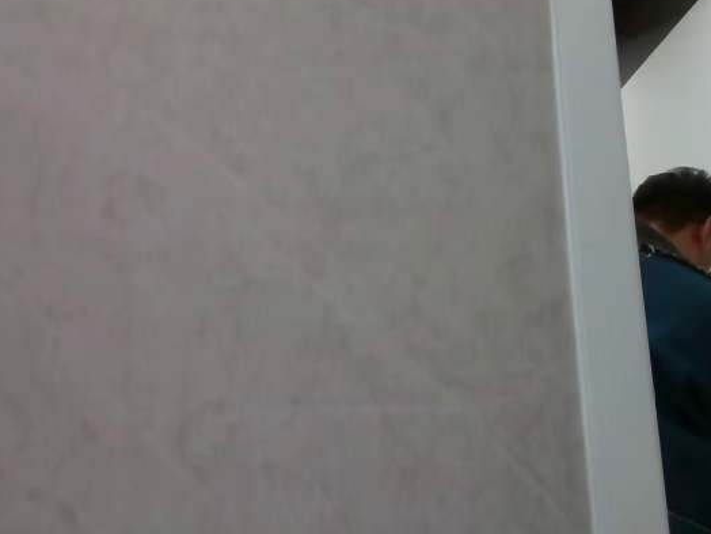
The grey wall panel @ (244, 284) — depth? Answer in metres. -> 0.648 metres
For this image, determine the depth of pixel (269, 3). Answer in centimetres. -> 74.1 centimetres
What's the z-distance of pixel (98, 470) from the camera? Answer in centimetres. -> 58.5 centimetres
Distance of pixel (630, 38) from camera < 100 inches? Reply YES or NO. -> NO
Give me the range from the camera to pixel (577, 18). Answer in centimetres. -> 77.9 centimetres
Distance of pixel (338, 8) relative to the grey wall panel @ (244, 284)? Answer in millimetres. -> 276 millimetres
